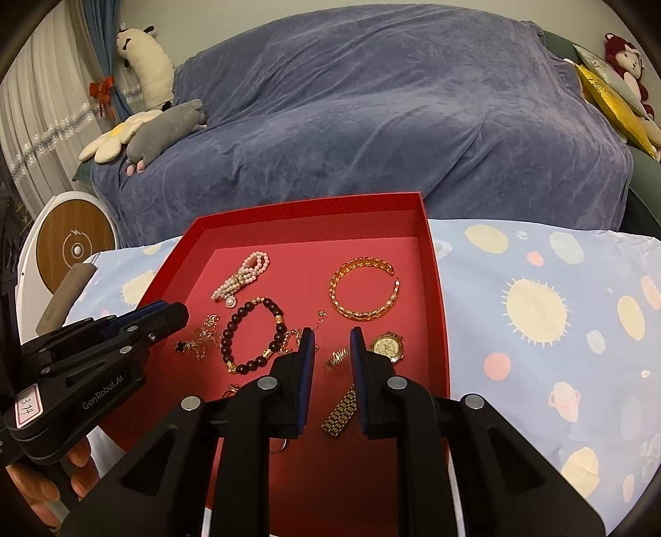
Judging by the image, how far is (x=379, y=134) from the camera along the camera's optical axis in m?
0.562

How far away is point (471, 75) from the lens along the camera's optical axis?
0.649m

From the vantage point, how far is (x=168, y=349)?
0.655 ft

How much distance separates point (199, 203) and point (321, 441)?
2.755 ft

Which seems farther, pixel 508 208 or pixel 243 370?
pixel 508 208

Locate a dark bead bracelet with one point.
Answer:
(254,335)

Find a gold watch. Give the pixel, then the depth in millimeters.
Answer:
(386, 344), 161 millimeters

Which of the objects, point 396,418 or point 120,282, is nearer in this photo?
point 396,418

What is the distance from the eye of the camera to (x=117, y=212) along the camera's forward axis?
856 millimetres

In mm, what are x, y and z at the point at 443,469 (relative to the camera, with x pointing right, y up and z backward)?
(26, -46, -40)

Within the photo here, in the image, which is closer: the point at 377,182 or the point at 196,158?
the point at 377,182

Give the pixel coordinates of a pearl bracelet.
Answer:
(241, 279)

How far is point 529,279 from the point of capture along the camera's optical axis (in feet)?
0.579

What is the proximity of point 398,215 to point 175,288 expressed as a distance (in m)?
0.230

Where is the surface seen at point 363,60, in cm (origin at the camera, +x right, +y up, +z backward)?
(12.8, 80.1, -73.3)

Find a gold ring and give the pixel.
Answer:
[336, 356]

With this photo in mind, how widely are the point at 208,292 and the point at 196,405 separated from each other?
0.199 meters

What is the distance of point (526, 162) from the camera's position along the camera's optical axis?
48.7 centimetres

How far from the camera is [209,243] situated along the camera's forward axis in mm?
278

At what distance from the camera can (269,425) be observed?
6.4 centimetres

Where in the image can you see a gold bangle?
[363,289]

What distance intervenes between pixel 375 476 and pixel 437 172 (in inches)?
24.92

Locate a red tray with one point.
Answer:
(435, 298)
